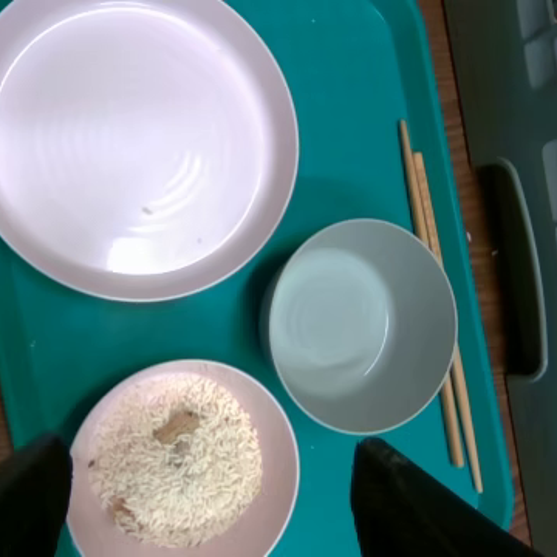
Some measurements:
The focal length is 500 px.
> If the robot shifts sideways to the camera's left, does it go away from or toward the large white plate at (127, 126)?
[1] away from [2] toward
[2] toward
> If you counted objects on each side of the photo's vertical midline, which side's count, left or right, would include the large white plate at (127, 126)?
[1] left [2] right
[1] left
